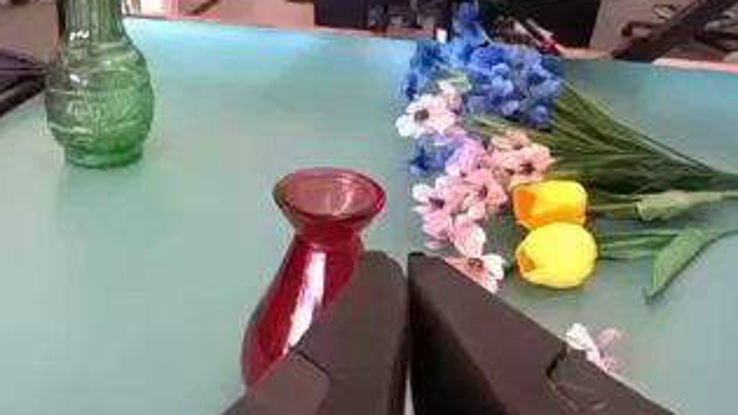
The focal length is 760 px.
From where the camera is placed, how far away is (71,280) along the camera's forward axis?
1.321 ft

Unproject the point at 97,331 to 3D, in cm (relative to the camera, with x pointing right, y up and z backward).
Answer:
(-13.2, -6.0, -36.8)

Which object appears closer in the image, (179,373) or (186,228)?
(179,373)

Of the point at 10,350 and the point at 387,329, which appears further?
the point at 10,350

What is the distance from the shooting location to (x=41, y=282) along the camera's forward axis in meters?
0.398

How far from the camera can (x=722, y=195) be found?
1.706ft

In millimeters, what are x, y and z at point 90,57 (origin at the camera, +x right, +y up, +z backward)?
(-192, 103, -507)

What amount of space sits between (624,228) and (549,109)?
0.316 feet

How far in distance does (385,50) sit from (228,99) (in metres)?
0.205

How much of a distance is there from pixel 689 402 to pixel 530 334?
0.310 metres

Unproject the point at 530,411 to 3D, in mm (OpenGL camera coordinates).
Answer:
(13, -17, -64)

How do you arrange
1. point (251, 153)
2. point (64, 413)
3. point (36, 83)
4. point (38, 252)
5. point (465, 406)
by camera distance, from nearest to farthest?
1. point (465, 406)
2. point (64, 413)
3. point (38, 252)
4. point (251, 153)
5. point (36, 83)

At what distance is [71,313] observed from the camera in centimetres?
37.9

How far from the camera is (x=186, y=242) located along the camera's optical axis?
443 millimetres

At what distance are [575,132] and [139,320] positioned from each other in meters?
0.307

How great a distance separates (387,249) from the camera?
0.450 meters

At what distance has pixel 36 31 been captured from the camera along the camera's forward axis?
331.2 cm

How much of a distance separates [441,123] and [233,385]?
0.224 meters

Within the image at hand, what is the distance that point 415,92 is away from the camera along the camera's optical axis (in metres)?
0.558

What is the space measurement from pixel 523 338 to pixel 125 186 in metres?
0.451

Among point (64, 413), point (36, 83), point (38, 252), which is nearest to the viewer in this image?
point (64, 413)

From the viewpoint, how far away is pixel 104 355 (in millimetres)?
354
